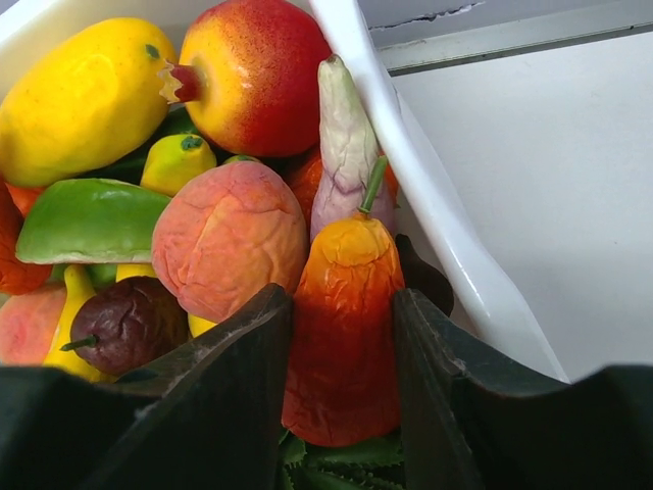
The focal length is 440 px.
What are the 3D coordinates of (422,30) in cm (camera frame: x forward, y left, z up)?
(30.9, -6.9, 15.4)

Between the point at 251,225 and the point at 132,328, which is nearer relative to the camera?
the point at 251,225

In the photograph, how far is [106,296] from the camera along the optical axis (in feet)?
0.766

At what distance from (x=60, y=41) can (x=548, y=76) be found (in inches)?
10.84

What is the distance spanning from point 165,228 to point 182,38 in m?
0.109

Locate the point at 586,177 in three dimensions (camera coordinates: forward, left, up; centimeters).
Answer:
(25.3, -15.5, 4.1)

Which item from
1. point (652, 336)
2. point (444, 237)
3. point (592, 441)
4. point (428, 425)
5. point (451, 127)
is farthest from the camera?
point (451, 127)

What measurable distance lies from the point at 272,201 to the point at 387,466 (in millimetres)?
104

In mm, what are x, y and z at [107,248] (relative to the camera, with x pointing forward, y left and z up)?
(209, 101, -2)

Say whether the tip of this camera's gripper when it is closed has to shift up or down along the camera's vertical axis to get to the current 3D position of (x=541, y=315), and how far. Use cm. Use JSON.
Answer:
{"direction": "down", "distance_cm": 2.4}

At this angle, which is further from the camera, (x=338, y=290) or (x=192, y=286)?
(x=192, y=286)

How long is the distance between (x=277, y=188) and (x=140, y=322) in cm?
11.2

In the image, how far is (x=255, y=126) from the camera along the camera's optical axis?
0.189 meters

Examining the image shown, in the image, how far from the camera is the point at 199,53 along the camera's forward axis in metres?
0.186

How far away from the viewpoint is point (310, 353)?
13.9cm

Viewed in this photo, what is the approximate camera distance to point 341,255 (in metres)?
0.134

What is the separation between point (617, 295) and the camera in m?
0.238

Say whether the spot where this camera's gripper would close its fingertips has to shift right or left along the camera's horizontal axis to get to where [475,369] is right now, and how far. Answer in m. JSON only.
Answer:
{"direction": "right", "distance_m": 0.021}

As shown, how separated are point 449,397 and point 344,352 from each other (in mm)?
73

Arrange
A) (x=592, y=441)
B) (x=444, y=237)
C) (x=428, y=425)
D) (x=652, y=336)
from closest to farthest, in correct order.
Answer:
(x=592, y=441) → (x=428, y=425) → (x=444, y=237) → (x=652, y=336)

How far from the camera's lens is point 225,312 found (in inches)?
6.81

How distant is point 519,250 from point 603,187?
6.0 cm

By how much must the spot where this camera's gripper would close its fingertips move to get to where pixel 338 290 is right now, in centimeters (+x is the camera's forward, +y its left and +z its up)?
(-1.6, 0.2, 0.4)

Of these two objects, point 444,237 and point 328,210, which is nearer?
point 444,237

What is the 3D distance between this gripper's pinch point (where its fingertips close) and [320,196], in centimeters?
3.8

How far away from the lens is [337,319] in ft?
0.442

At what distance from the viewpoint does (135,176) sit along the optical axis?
0.248 m
